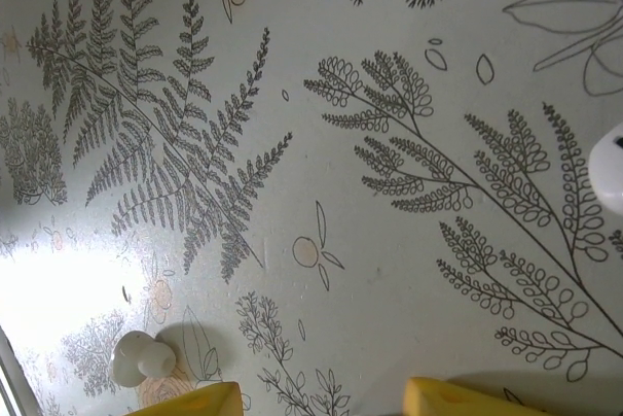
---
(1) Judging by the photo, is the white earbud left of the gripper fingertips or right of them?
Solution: right
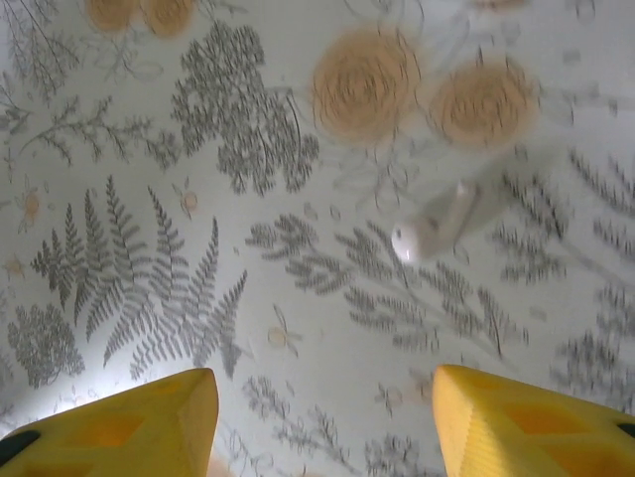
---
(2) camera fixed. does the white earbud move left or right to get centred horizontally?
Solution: left
